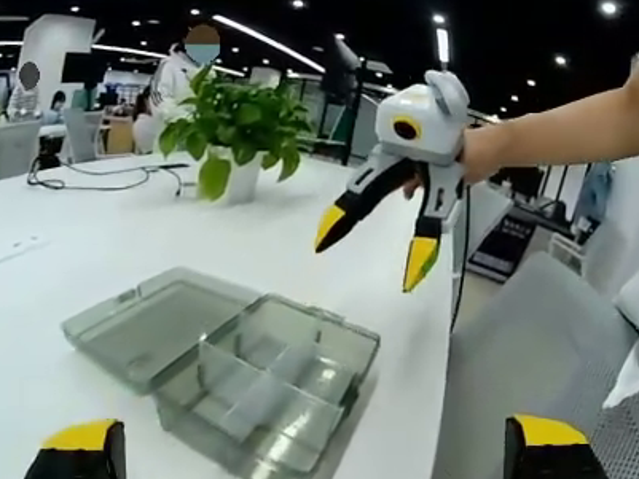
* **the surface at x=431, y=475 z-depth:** 19 cm
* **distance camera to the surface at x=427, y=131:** 27 cm
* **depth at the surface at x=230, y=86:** 67 cm
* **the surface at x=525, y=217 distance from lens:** 264 cm
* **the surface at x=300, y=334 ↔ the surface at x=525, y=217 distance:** 301 cm
